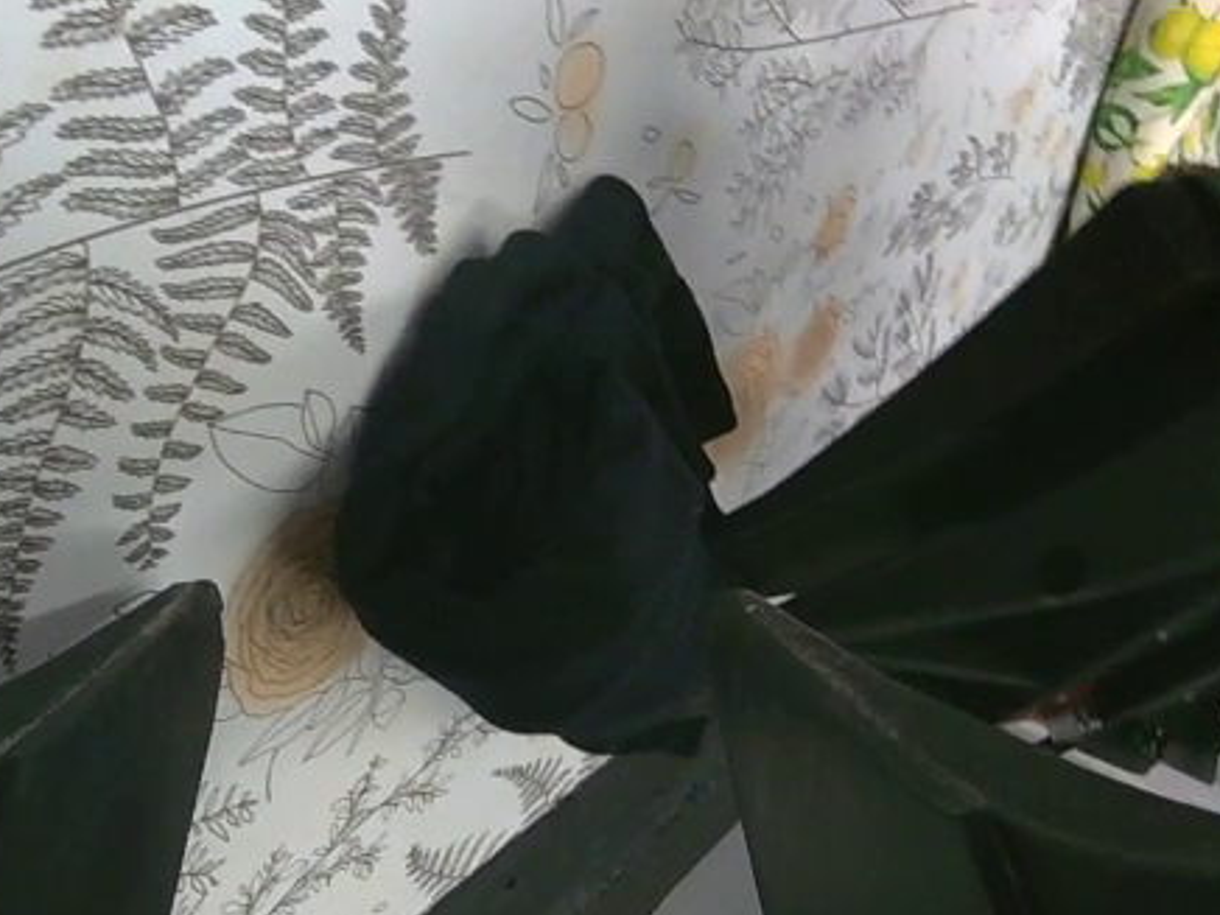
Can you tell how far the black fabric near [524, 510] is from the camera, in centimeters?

about 16.9 cm

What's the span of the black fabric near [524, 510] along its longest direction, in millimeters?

about 90 mm

